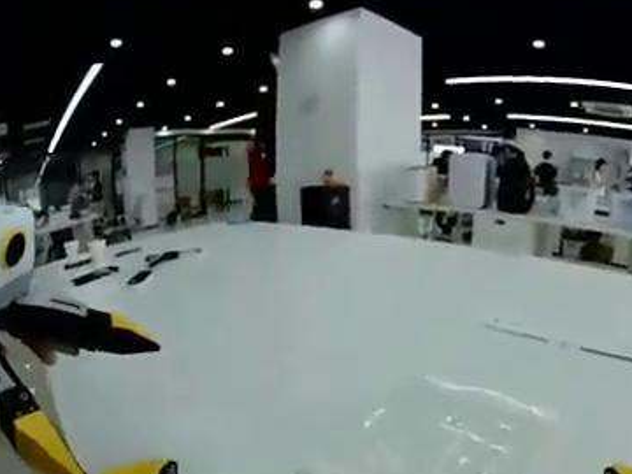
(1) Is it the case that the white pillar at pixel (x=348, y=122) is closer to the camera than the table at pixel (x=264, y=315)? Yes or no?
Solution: No
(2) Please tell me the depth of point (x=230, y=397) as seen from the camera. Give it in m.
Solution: Approximately 0.392 m
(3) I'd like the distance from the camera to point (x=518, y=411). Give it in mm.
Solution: Approximately 319 mm
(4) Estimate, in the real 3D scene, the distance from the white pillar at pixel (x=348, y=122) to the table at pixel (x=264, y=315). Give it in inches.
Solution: Approximately 97.7 in
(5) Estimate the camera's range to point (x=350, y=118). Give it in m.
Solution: Approximately 2.846 m
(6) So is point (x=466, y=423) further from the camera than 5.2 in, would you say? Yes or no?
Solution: Yes
